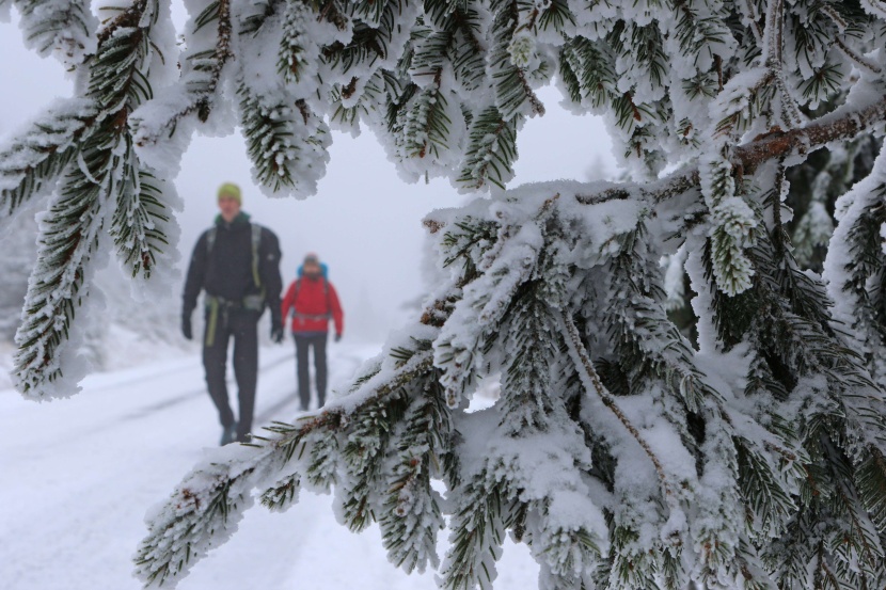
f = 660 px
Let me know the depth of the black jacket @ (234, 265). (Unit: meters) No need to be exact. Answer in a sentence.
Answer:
From the lens, the black jacket @ (234, 265) is about 4.7 m away.
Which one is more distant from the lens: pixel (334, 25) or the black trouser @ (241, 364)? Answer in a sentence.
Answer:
Looking at pixel (334, 25) and the black trouser @ (241, 364), the one further back is the black trouser @ (241, 364).
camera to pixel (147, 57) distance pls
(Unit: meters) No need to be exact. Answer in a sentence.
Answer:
Seen from the camera, pixel (147, 57) lies at a depth of 1.4 m.
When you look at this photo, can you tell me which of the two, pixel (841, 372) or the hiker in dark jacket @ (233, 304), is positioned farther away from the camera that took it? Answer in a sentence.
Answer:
Out of pixel (841, 372) and the hiker in dark jacket @ (233, 304), the one further from the camera is the hiker in dark jacket @ (233, 304).
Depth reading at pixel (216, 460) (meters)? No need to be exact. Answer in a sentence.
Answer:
The camera sees pixel (216, 460) at a depth of 1.5 m.
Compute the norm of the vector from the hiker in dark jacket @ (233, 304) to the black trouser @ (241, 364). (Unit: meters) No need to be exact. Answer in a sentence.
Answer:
The Euclidean distance from the hiker in dark jacket @ (233, 304) to the black trouser @ (241, 364) measures 0.4 m.
